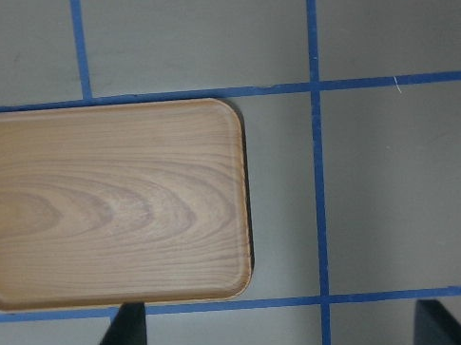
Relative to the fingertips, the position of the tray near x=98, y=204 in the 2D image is higher.
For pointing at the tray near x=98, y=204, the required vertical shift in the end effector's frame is down.
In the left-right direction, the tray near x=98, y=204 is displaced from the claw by 172 mm left.
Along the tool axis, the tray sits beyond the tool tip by 321 mm.
